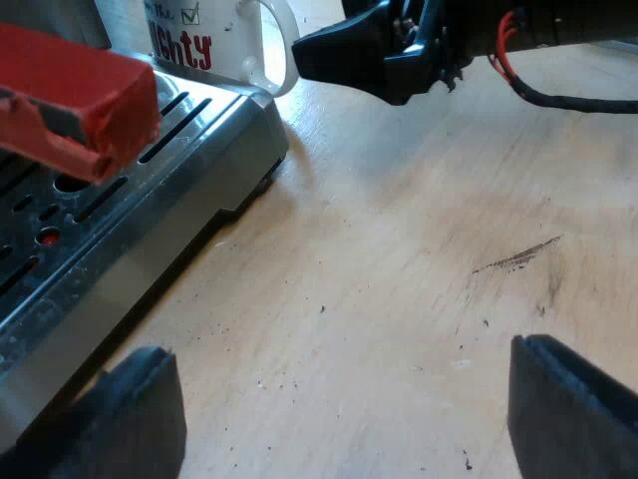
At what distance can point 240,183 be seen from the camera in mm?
349

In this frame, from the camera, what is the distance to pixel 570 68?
0.49m

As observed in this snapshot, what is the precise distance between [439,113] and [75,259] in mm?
284

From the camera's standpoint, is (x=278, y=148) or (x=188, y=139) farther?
(x=278, y=148)

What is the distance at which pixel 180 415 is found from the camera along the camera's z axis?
0.401 ft

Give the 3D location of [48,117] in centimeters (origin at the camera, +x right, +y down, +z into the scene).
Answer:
(-4.8, -2.4, 10.6)

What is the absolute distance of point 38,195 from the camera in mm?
295

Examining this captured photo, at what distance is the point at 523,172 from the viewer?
0.40m

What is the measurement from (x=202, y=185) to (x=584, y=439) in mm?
259

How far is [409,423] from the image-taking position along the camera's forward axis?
27.3cm

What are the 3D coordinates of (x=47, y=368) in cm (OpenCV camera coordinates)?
(-11.4, 4.7, 24.9)

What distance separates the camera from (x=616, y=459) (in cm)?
8.0

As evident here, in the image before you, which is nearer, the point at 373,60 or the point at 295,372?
the point at 295,372

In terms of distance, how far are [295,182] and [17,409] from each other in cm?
21.2

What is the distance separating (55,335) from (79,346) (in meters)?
0.02

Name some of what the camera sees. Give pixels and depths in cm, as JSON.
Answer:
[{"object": "wooden tabletop", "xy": [400, 300], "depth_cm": 32.3}]

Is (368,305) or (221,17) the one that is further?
(221,17)

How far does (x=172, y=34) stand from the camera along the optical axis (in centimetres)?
40.6
